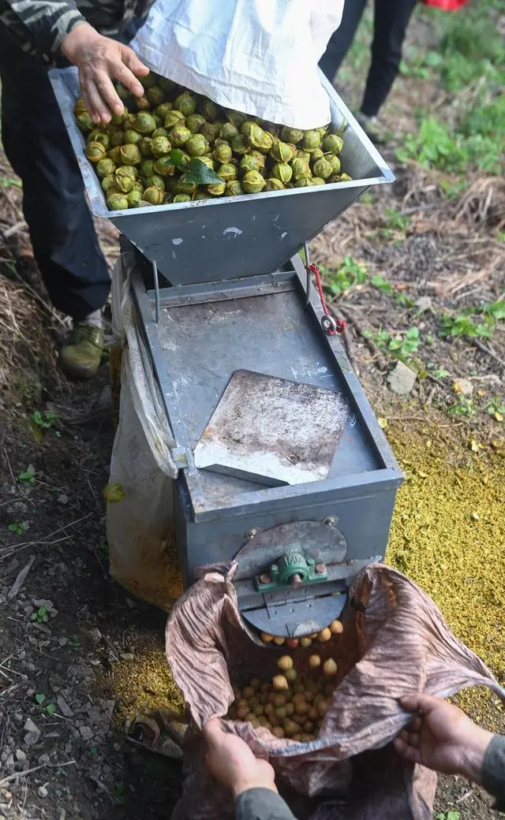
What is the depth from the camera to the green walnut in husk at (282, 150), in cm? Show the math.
Edge pixels: (271, 149), (293, 157)
Real span parallel to the image plane ≈ 7.7 cm
Span in pixels = sqrt((293 - 271)^2 + (157 - 149)^2) = 23 px
Focal length ≈ 770 px
Distance = focal length * real span / span in pixels = 770 * 7.7 / 23 = 257.8 cm
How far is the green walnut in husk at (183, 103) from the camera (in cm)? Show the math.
Edge pixels: (176, 96), (195, 111)
Real span parallel to the image plane ≈ 7.9 cm
Span in pixels = sqrt((195 - 176)^2 + (111 - 96)^2) = 24 px
Distance = focal length * real span / span in pixels = 770 * 7.9 / 24 = 253.5 cm
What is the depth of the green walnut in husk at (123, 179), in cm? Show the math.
Edge pixels: (125, 166), (125, 193)
Real span parallel to the image plane ≈ 8.8 cm
Span in pixels = 193 - 166 = 27 px
Distance = focal length * real span / span in pixels = 770 * 8.8 / 27 = 251.0 cm
